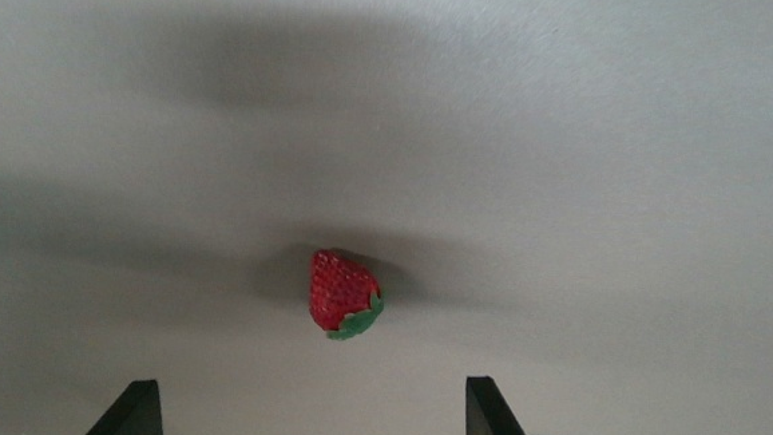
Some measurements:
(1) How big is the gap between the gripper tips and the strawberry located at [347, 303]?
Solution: 52 mm
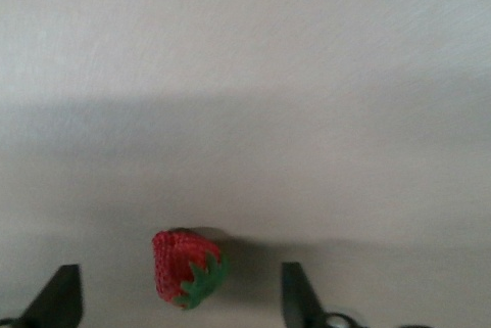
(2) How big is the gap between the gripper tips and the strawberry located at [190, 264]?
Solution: 8 mm
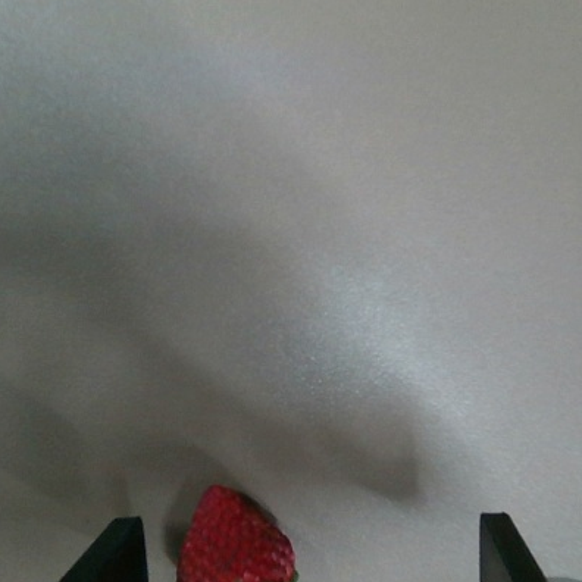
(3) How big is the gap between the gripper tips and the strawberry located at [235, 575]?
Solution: 30 mm
